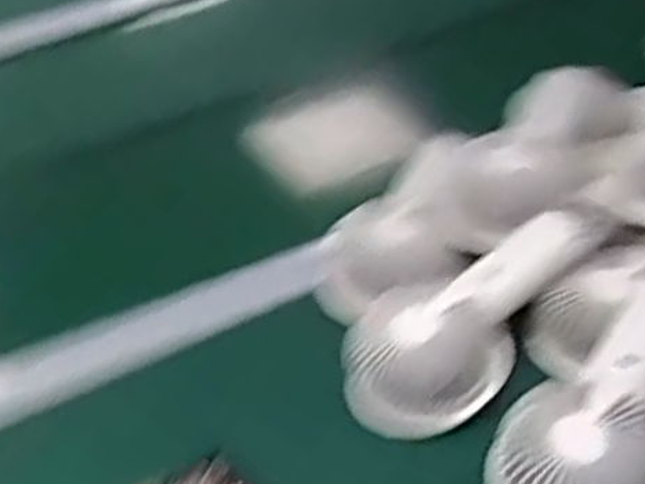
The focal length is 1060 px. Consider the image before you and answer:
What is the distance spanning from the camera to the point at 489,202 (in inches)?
27.60

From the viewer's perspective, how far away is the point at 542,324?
0.654m

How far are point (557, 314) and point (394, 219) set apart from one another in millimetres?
125

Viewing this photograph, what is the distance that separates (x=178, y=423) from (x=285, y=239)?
0.861 m

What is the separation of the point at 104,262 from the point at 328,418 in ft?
3.189

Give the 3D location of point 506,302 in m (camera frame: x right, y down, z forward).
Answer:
(0.110, 0.036, 0.634)

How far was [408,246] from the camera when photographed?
2.285 ft

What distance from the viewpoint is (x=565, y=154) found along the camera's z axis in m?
0.715

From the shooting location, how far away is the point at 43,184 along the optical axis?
5.026 feet

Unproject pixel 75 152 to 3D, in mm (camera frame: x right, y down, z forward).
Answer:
(-346, -125, 1485)

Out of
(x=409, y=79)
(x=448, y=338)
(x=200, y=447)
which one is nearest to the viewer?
(x=448, y=338)

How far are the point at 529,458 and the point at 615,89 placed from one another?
338 mm

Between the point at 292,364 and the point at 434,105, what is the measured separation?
4.083 ft

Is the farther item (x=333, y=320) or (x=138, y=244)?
(x=138, y=244)

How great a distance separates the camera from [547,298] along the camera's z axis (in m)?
0.656

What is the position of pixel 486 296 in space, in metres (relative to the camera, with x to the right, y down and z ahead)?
(0.098, 0.033, 0.631)

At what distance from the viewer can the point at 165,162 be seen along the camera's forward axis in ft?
4.888

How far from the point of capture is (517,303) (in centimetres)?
64.8

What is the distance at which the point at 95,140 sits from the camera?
4.774ft

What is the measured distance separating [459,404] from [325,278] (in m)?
0.145

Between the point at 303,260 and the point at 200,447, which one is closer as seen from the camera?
the point at 303,260

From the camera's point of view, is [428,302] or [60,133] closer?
[428,302]

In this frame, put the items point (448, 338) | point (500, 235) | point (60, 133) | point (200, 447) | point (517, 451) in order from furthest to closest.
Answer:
point (60, 133)
point (200, 447)
point (500, 235)
point (448, 338)
point (517, 451)
